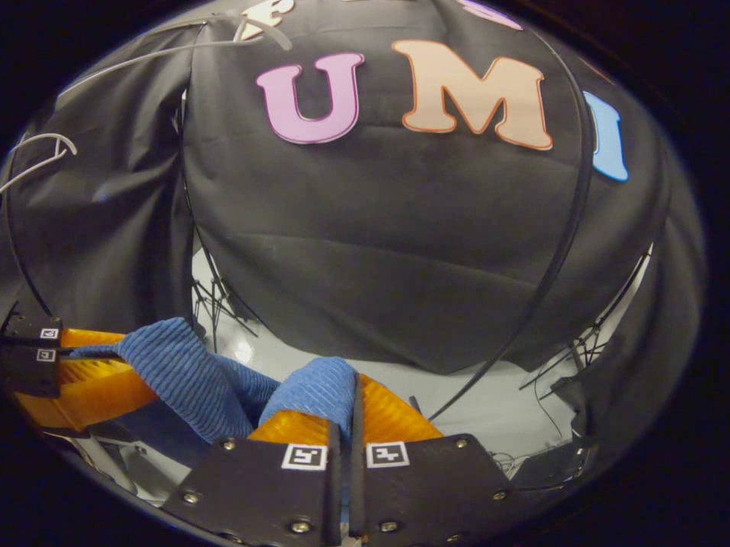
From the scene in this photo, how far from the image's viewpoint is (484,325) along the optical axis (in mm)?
702

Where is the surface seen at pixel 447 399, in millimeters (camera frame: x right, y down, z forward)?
(348, 572, 822)

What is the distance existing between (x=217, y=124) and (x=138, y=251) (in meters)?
0.50

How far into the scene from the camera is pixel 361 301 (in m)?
0.76

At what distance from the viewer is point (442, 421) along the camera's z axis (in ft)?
2.50

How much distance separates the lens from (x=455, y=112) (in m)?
0.38

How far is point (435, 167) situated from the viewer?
1.588ft

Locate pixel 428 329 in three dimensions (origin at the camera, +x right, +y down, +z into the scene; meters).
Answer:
(0.214, 0.209, 0.769)

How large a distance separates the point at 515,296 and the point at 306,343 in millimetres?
801

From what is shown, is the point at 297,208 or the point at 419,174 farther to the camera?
the point at 297,208

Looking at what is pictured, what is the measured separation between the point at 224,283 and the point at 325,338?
19.36 inches

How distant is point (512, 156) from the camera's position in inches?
16.17

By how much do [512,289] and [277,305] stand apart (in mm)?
805

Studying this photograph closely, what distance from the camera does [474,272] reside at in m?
0.61

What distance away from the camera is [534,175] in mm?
417

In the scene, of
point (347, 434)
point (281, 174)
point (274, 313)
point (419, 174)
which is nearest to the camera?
point (347, 434)

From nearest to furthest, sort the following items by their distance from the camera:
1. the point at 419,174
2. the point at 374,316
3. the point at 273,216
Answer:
the point at 419,174 < the point at 273,216 < the point at 374,316

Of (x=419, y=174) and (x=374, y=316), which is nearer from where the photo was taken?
(x=419, y=174)

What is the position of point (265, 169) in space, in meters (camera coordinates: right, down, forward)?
(-0.268, -0.333, 0.576)

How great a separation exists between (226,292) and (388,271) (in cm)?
70.6

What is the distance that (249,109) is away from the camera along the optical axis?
1.550ft

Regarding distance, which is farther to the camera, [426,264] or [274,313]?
[274,313]

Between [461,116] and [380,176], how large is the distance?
25.6cm
